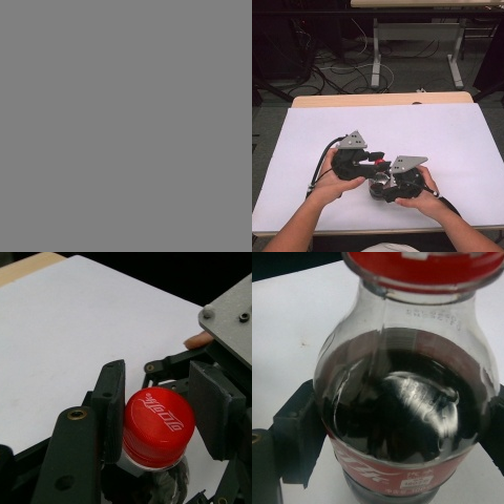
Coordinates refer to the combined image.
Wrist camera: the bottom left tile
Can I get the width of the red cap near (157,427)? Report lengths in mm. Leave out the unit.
27
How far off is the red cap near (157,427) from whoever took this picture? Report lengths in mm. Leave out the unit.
94
